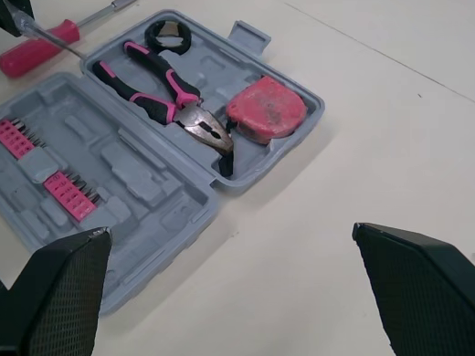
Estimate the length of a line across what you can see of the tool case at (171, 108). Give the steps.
Actual size ≈ 27.3 cm
Endpoints: (19, 236), (261, 33)
Apparent size = √((261 - 19)² + (236 - 33)²) = 316 px
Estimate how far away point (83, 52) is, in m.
0.382
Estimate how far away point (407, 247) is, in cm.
7.6
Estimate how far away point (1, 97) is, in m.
0.350
